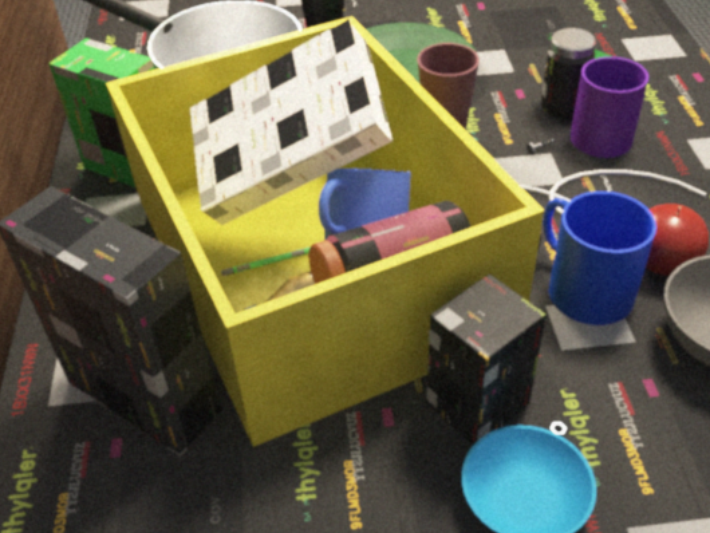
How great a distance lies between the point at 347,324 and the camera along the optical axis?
727mm

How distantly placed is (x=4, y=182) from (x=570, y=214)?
860 millimetres

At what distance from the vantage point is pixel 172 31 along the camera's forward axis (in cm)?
114.0

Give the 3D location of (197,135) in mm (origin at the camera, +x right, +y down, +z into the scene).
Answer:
(-166, -138, 881)

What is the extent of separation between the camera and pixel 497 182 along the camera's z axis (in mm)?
787

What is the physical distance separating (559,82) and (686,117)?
0.612ft

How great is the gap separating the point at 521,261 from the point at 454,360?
0.126 m

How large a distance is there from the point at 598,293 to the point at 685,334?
0.092 metres

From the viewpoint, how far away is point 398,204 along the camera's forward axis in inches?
32.12

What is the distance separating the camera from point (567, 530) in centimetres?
68.5

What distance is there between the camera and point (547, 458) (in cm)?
74.9

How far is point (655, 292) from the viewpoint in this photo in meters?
0.901

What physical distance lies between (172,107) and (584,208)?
47.6 centimetres

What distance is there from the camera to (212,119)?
0.879 meters

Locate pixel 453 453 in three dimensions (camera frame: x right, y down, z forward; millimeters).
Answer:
(91, 172, 769)

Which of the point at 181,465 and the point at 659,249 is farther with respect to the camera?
the point at 659,249

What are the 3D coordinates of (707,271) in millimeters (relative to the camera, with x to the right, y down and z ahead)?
(366, 5, 866)

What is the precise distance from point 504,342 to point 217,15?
0.706 m

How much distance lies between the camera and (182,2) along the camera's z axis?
1.407m
